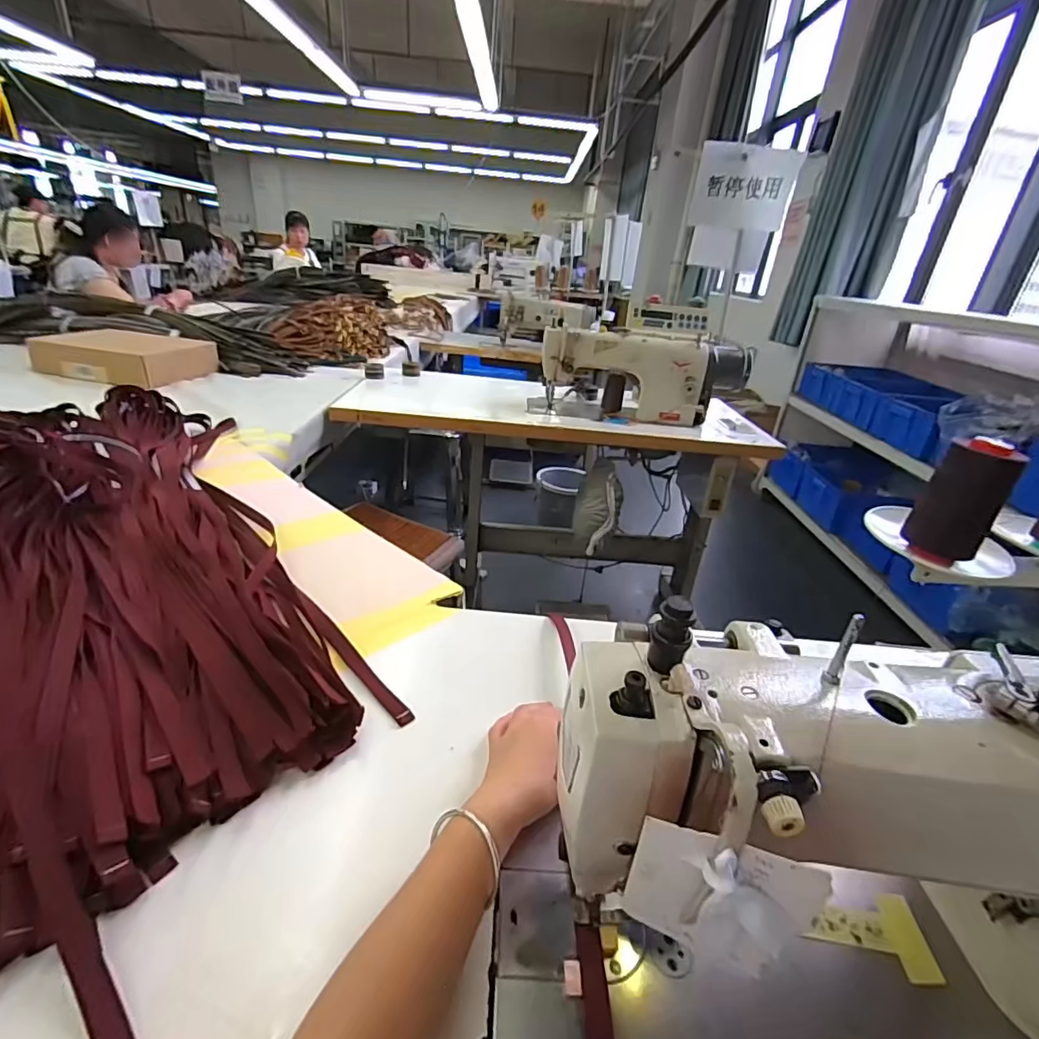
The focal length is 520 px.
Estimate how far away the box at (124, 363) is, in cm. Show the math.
Edges: (27, 349), (218, 368)
Real size ≈ 53.8 cm
Apparent size = √((218 - 27)² + (368 - 349)²) = 192 px
Distance from the camera = focal length · real size / apparent size = 520 · 53.8 / 192 = 145.7 cm
